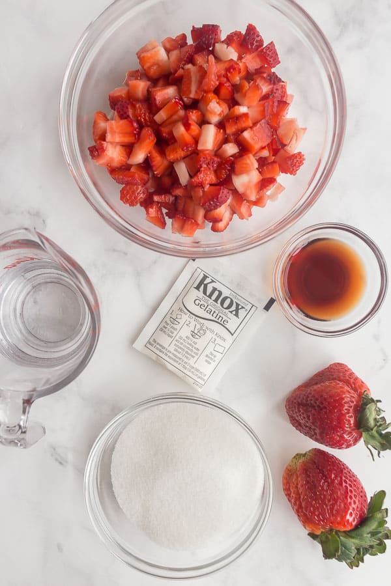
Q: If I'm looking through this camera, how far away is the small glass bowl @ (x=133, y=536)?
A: 48.5 cm
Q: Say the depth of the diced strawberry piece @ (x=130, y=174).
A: 42.8 cm
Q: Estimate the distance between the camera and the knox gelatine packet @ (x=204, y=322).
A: 47.4 cm
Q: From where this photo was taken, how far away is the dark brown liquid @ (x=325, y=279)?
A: 48.0 cm
